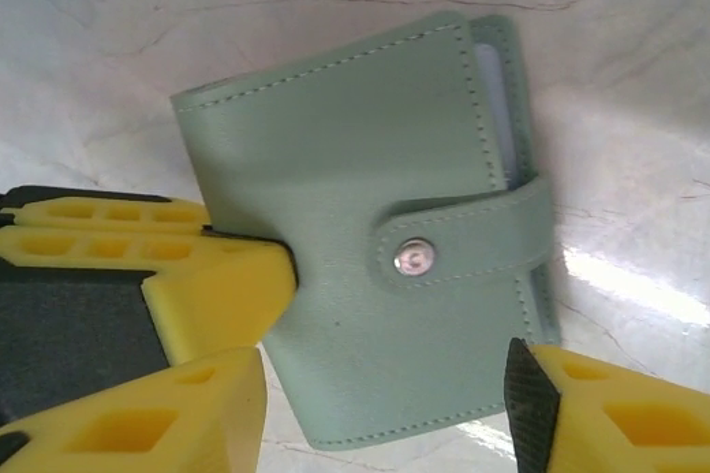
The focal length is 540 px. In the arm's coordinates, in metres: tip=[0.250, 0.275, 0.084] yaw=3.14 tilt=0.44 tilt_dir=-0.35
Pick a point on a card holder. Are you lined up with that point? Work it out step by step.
Card holder: pixel (377, 155)
Going straight down, the gripper lands at: (457, 265)
Offset right in the image ≈ -0.018 m
Offset up in the image ≈ 0.027 m
Image right, in the arm's axes = (cos(yaw), sin(yaw)) = (cos(3.14), sin(3.14)) = (-1.000, 0.002)
Image up, in the arm's axes = (-sin(yaw), cos(yaw)) = (-0.002, -1.000)
Move = offset right × image right + offset up × image up = -0.018 × (-1.000, 0.002) + 0.027 × (-0.002, -1.000) = (0.018, -0.027) m
Goal = tip + move = (0.250, 0.275) + (0.018, -0.027) = (0.268, 0.248) m
Length of the move = √(0.018² + (-0.027)²) = 0.032 m
Lined up (within 0.02 m)? 0.032 ≥ 0.02, so no
